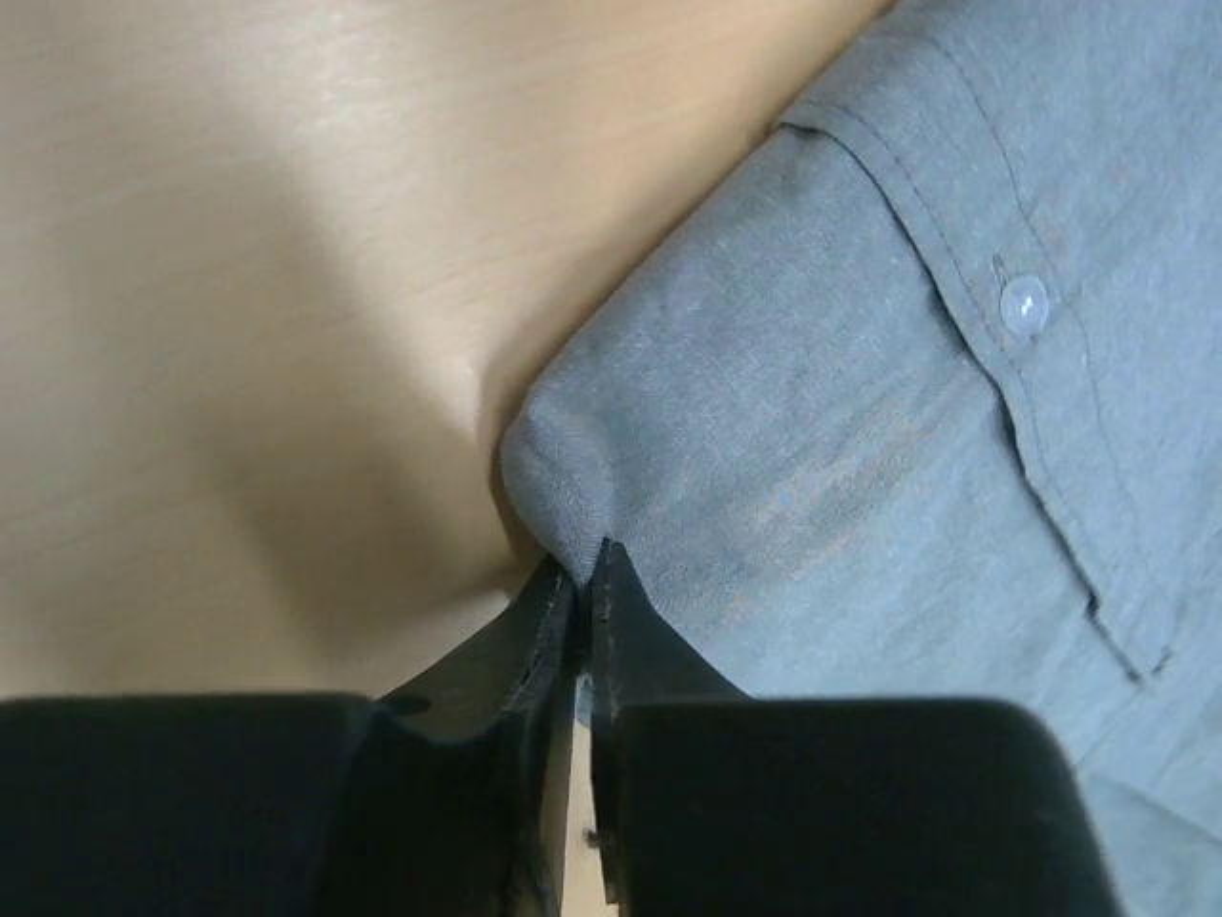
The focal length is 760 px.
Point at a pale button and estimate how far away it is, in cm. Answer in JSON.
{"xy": [1024, 302], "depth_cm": 17.0}
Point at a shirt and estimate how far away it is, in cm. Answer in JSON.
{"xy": [860, 478], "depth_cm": 16.6}
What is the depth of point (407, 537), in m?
0.138
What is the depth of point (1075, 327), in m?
0.179
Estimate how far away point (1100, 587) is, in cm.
21.1
